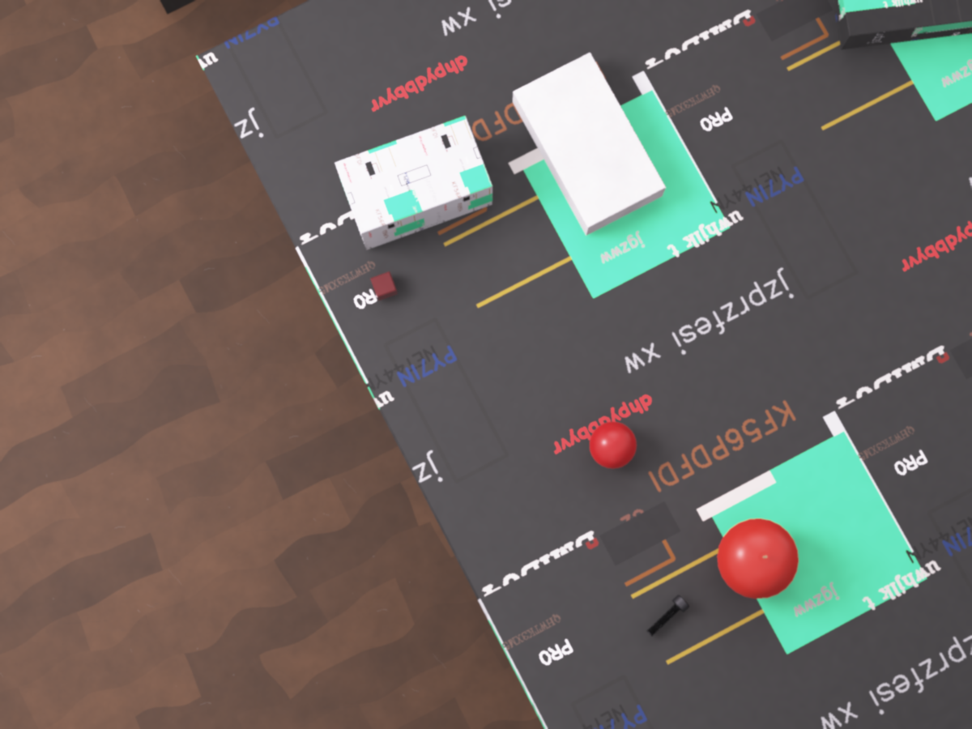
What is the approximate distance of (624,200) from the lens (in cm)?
149.8

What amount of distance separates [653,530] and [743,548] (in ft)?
0.32

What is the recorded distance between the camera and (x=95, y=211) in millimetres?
2177

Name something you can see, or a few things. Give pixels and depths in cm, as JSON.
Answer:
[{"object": "cube", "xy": [384, 286], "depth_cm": 150.0}]

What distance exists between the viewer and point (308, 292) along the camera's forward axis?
7.086 feet

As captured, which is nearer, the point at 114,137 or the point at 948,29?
the point at 948,29

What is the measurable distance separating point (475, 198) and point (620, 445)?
263 millimetres

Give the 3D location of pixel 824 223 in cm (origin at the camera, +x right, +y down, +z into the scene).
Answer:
(32.1, -13.4, 152.9)

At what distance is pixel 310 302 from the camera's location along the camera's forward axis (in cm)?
215.8

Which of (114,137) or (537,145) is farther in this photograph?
(114,137)

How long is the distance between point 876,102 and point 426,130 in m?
0.44

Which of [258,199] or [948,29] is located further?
[258,199]

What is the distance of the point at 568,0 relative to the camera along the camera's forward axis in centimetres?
156.4

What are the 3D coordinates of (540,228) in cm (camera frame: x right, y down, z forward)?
(5.2, -12.9, 152.9)

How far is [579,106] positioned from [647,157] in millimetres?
80

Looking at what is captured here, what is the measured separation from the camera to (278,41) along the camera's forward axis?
1.56 metres

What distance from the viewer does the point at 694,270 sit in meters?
1.52

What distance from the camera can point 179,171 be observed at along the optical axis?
2.19 meters
